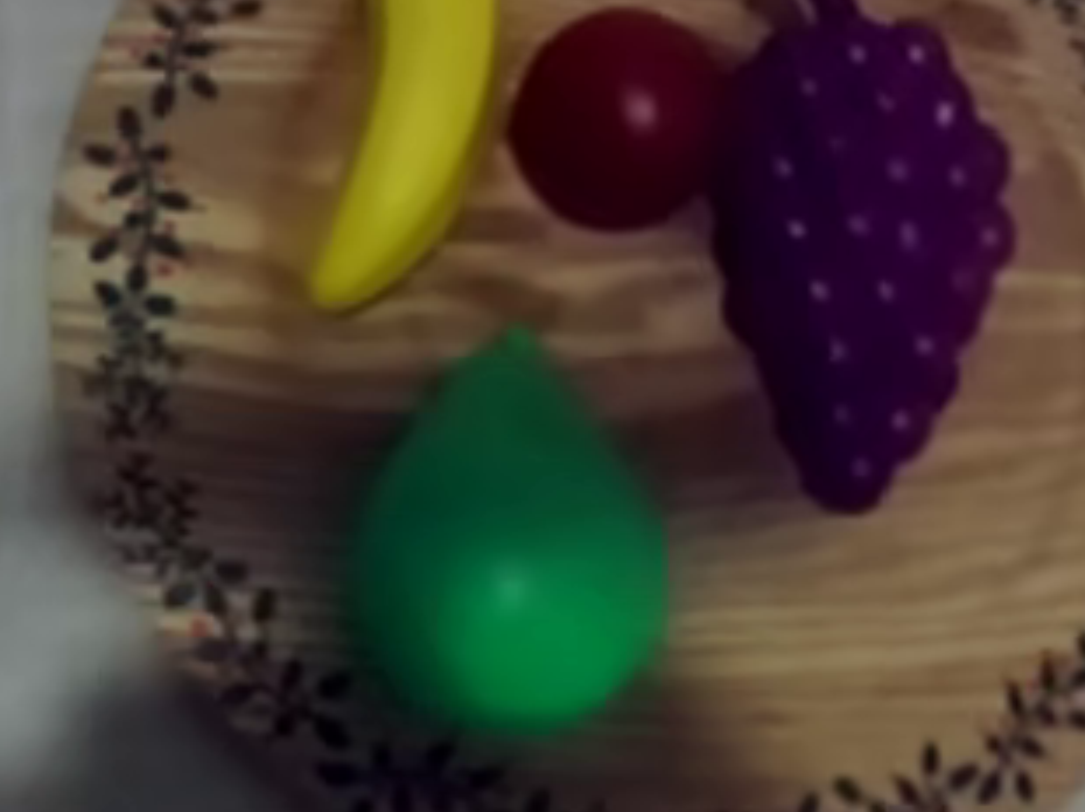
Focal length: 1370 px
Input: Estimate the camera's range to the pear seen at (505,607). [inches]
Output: 9.5 inches, roughly.
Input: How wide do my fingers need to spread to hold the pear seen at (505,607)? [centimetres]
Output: I'd say 5.9 centimetres.
